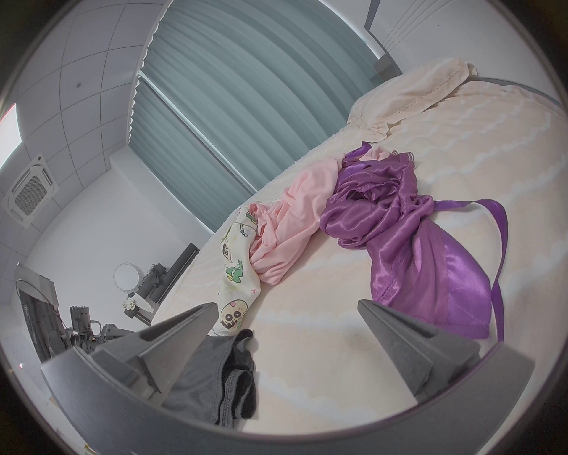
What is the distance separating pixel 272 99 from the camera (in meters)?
1.098

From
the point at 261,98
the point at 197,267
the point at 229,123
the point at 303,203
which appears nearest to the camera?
the point at 303,203

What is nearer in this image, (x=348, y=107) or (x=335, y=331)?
(x=335, y=331)

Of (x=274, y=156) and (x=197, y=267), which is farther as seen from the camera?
(x=274, y=156)

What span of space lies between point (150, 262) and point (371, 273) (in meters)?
3.083

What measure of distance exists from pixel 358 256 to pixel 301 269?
88 millimetres

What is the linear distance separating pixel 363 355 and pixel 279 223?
19.3 centimetres

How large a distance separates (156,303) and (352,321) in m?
2.848

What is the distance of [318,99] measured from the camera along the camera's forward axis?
1015 mm

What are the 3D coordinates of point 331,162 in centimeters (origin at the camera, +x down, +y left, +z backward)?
(-11.5, -8.6, -25.3)

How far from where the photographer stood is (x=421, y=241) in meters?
0.101

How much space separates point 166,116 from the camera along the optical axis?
4.633ft

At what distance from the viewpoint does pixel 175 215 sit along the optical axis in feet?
8.100

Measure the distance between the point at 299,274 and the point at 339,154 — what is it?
16.67 inches

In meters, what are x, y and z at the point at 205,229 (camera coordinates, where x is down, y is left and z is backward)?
(0.034, 1.523, -2.804)

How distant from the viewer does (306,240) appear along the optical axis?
0.763 feet

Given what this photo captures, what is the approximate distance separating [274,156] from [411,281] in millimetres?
1619

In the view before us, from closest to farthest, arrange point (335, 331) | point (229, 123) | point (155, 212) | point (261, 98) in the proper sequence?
point (335, 331) < point (261, 98) < point (229, 123) < point (155, 212)

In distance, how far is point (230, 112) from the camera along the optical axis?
1.268 m

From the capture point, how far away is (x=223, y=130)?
142.3 cm

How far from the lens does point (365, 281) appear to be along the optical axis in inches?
5.43

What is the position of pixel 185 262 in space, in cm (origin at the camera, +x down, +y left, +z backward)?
(58.6, 170.2, -233.7)

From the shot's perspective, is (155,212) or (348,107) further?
(155,212)
